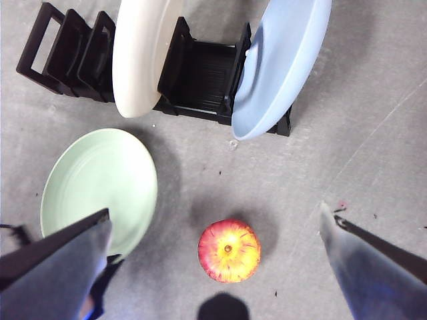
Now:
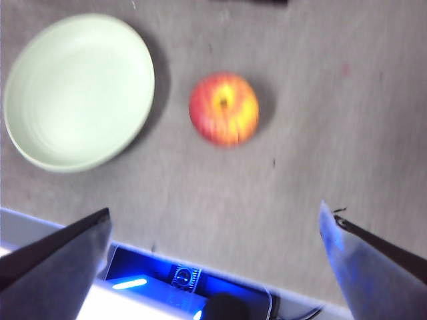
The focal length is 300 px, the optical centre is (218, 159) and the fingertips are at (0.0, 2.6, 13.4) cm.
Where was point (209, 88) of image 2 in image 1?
[216, 235]
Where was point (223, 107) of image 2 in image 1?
[228, 253]
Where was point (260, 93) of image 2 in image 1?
[264, 221]
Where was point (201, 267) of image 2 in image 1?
out of view
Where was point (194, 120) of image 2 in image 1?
[202, 262]
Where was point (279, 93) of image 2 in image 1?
[281, 224]
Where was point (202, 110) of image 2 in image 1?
[209, 256]
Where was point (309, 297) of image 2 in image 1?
out of view
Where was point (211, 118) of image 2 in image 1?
[217, 262]
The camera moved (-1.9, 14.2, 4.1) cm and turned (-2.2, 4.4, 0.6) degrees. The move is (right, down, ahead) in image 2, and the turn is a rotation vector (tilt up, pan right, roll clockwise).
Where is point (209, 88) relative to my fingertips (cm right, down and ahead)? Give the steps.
Same point in image 1: (216, 235)
Lens distortion: small
Corrected for the turn = (216, 235) rotated by (2.2, -4.4, -0.6) degrees = (194, 223)
Parallax in y = 223 − 88 = 135 px
Pixels from centre = 223 − 159 = 64 px
Depth = (focal length × move down − pixels from centre × move ahead) ÷ parallax = (300 × 14.2 − 64 × 4.1) ÷ 135 = (4260 − 262.4) ÷ 135 = 3997.6 ÷ 135 = 29.6 cm
Right of the camera = (x − centre x) × depth ÷ focal length = (209 − 218) × 29.6 ÷ 300 = -0.9 cm
Down from the camera = (y − centre y) × depth ÷ focal length = (88 − 159) × 29.6 ÷ 300 = -7.0 cm
Offset = (right, down, depth) − fingertips = (-0.9, -7.0, 29.6) − (0.0, 2.6, 13.4) = (-0.9, -9.6, 16.2) cm
Would the fingertips close on that exact spot? no
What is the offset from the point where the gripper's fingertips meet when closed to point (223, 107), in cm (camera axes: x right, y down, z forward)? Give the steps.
Same point in image 1: (228, 253)
Lens distortion: small
Corrected for the turn = (228, 253) rotated by (2.2, -4.4, -0.6) degrees = (206, 241)
Parallax in y = 241 − 107 = 134 px
Pixels from centre = 241 − 159 = 82 px
Depth = (focal length × move down − pixels from centre × move ahead) ÷ parallax = (300 × 14.2 − 82 × 4.1) ÷ 134 = (4260 − 336.2) ÷ 134 = 3923.8 ÷ 134 = 29.3 cm
Right of the camera = (x − centre x) × depth ÷ focal length = (223 − 218) × 29.3 ÷ 300 = 0.5 cm
Down from the camera = (y − centre y) × depth ÷ focal length = (107 − 159) × 29.3 ÷ 300 = -5.1 cm
Offset = (right, down, depth) − fingertips = (0.5, -5.1, 29.3) − (0.0, 2.6, 13.4) = (0.5, -7.7, 15.9) cm
Would the fingertips close on that exact spot? no
